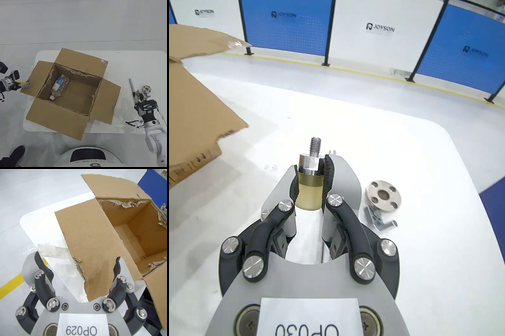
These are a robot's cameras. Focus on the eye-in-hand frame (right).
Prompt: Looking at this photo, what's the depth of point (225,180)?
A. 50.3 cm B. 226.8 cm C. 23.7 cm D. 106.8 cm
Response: C

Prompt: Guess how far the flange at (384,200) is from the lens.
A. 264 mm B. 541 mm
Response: A

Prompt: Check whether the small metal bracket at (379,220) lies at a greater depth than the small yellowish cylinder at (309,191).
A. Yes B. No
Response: A

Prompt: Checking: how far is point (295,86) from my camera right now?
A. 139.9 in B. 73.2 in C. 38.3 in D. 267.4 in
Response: B

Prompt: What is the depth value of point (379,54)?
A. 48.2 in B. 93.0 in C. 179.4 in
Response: B

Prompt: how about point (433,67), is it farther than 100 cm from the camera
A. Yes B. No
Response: A

